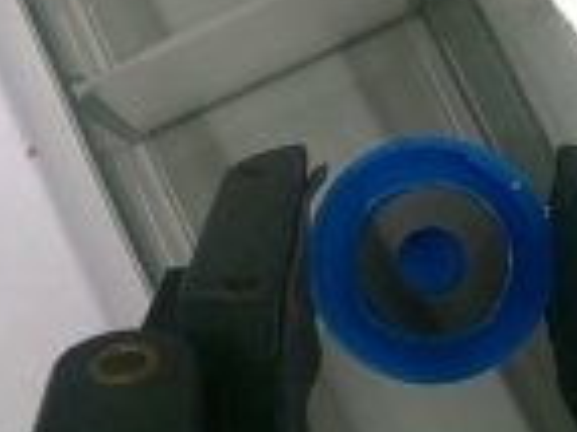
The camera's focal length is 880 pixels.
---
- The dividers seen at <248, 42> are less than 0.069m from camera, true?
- no
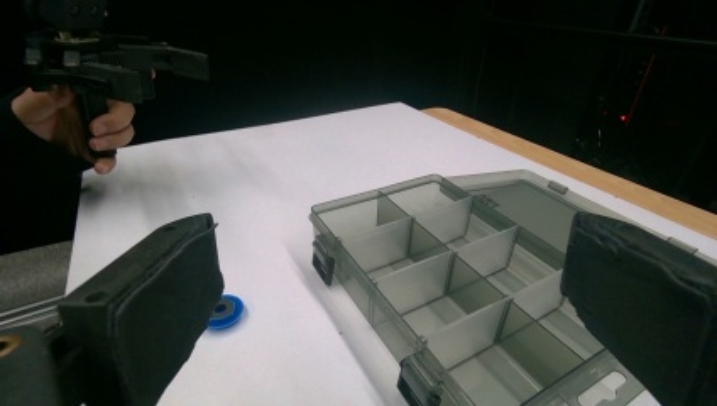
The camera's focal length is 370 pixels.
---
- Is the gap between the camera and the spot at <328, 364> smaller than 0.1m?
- no
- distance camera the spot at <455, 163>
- 0.469m
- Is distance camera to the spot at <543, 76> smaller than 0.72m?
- no
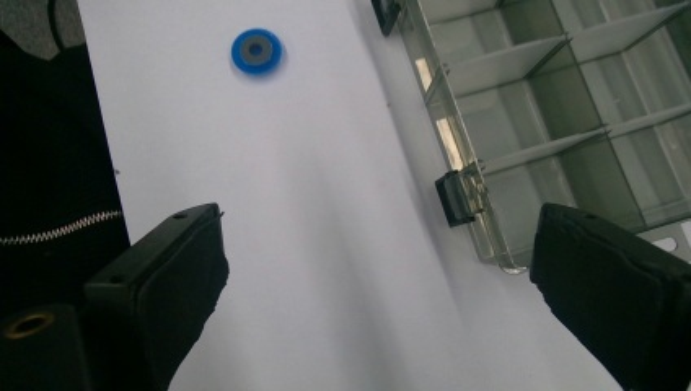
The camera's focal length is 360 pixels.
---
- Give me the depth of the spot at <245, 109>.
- 0.205m
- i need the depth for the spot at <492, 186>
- 0.200m
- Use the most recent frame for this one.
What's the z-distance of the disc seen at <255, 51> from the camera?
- 0.204m
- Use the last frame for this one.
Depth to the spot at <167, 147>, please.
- 0.200m
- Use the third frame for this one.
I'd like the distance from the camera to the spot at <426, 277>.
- 0.192m
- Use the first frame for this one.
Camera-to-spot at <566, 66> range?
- 0.176m
